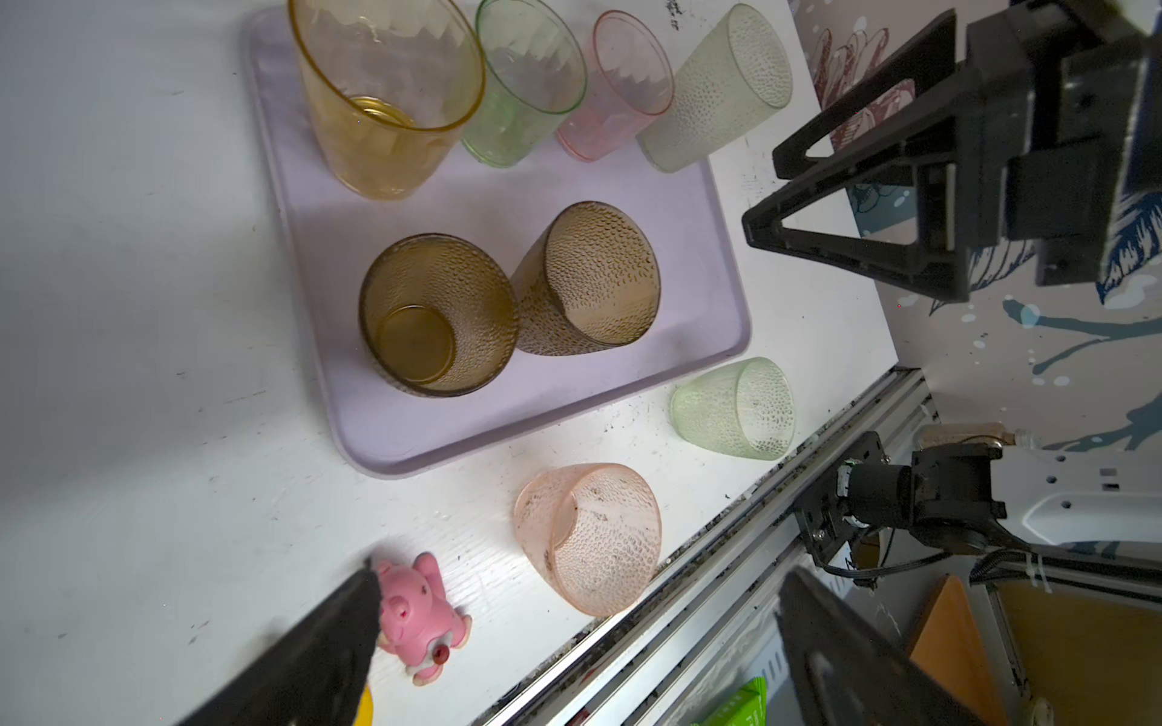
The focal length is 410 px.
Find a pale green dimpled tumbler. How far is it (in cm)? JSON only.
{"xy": [732, 412], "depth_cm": 29.2}
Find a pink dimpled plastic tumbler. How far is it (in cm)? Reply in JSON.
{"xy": [615, 94], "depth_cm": 27.7}
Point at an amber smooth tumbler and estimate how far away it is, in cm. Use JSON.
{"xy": [377, 142], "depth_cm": 19.1}
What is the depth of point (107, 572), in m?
0.179
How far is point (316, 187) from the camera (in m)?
0.242
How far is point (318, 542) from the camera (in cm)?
21.9
